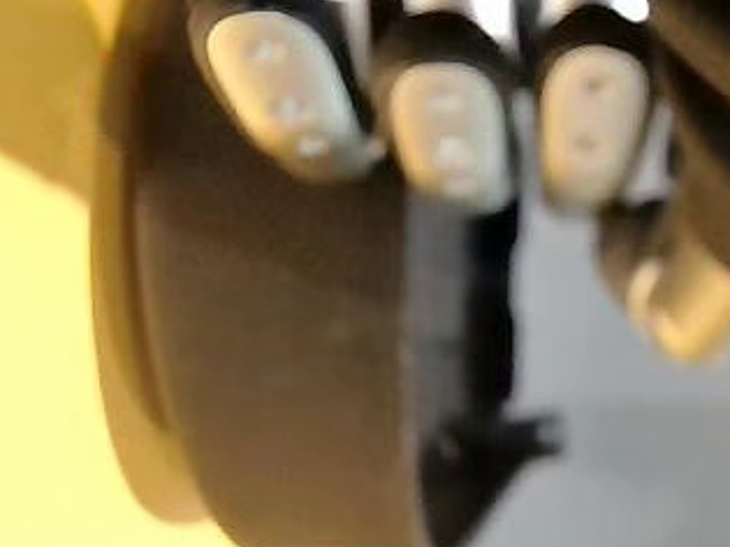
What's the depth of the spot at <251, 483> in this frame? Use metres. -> 0.128
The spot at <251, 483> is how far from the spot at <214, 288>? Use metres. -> 0.035
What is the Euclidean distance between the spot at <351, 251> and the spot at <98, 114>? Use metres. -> 0.044
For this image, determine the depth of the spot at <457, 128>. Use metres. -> 0.091
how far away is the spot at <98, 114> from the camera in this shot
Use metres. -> 0.119
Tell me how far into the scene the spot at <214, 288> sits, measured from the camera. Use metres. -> 0.120
